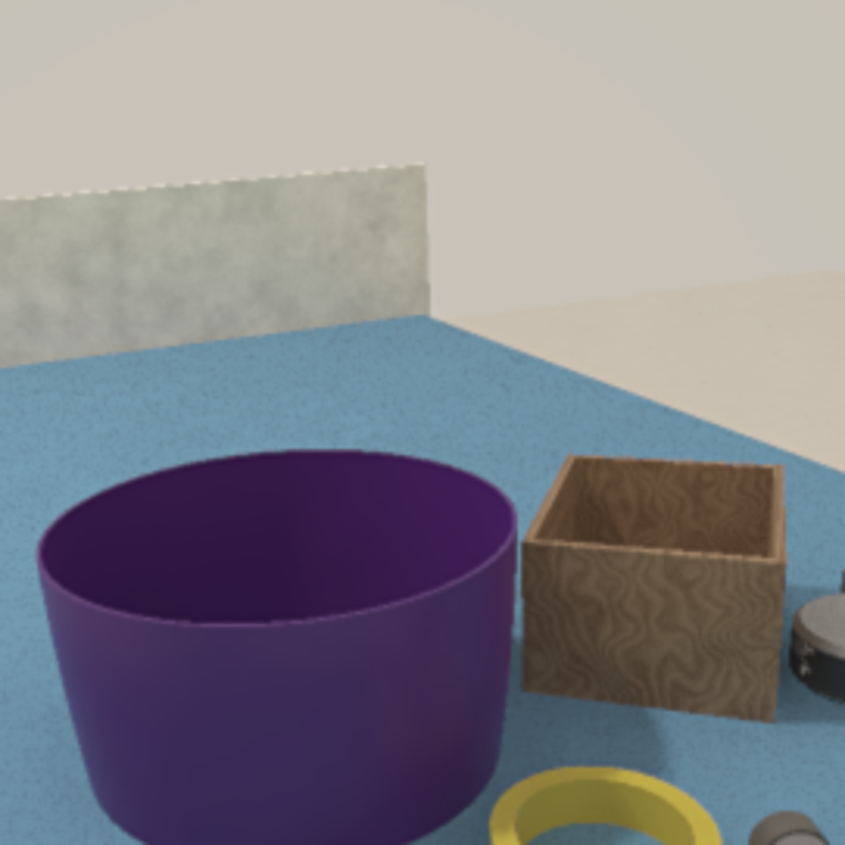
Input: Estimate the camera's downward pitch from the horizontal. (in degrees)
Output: 16
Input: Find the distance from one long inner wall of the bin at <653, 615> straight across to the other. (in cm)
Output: 12.5
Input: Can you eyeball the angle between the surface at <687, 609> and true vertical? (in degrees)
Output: 0
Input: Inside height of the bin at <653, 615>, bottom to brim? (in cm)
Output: 8.8
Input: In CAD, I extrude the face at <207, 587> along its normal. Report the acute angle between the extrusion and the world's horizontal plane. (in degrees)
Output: 5
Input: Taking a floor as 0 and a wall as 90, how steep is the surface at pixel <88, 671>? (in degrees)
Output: 86
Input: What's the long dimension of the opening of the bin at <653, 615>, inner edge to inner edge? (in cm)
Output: 15.1
